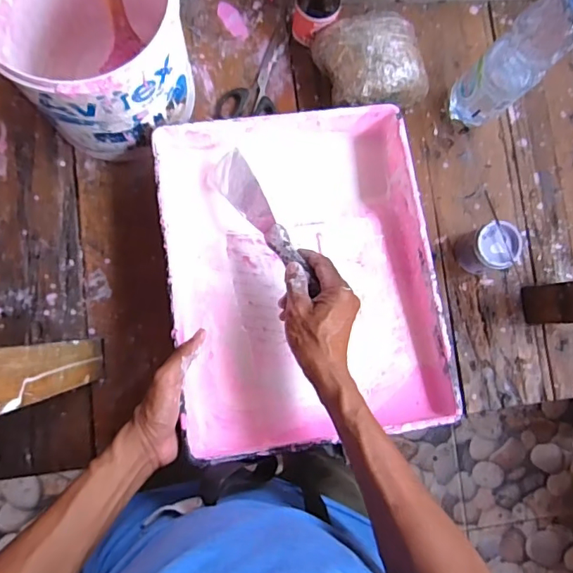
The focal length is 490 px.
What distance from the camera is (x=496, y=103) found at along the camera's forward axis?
0.569m

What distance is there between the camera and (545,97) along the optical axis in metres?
0.656

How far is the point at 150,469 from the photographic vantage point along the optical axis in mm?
463

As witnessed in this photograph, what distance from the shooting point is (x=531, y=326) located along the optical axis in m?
0.629

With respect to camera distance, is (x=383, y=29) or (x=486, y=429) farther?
(x=486, y=429)

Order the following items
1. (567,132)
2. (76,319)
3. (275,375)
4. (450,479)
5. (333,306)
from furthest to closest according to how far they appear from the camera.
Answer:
(450,479) > (567,132) > (76,319) > (275,375) > (333,306)

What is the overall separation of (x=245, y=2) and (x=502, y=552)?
1.473 metres

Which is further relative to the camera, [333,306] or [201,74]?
[201,74]

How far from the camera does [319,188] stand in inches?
23.34

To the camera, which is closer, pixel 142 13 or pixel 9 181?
pixel 142 13

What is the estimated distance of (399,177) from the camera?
568 mm

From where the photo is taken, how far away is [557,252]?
642mm

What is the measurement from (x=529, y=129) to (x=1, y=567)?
731 mm

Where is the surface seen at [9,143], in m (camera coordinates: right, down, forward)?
(-0.335, -0.174, 0.605)

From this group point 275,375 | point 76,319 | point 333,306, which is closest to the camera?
point 333,306

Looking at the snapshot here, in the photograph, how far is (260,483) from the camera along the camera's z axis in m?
0.496

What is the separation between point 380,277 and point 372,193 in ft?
0.384

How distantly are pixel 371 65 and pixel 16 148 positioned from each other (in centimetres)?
43.7

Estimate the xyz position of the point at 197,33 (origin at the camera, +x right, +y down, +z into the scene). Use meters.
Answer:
(-0.115, -0.329, 0.633)

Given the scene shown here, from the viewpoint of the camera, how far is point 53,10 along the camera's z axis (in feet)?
1.821

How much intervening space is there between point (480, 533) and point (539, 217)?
1.056 meters

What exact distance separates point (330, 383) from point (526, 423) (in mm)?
1199

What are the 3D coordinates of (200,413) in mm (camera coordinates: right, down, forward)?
(-88, 130, 514)
